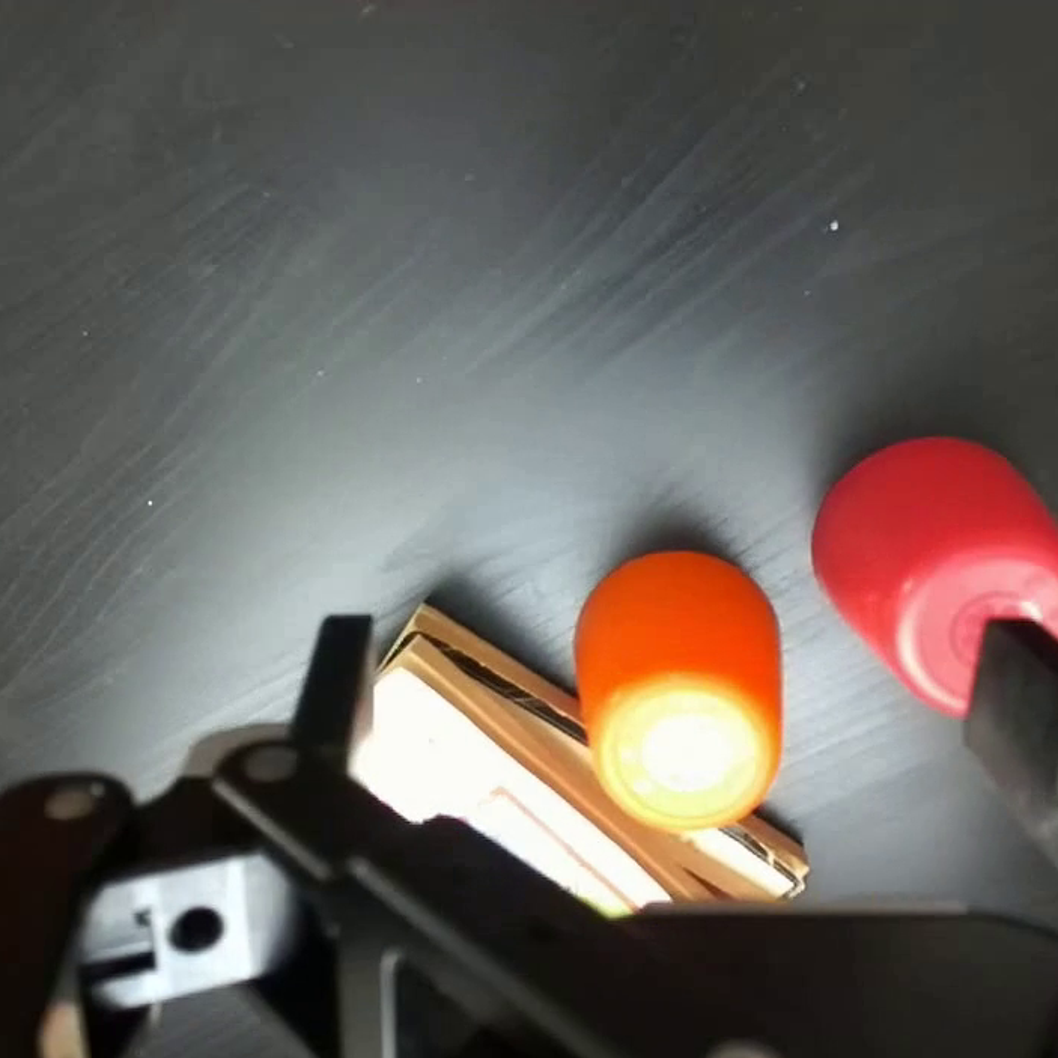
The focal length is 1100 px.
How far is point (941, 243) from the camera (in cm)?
35.8
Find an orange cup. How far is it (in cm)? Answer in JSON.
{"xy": [676, 641], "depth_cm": 34.4}
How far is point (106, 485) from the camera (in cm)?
42.6
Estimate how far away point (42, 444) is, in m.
0.425
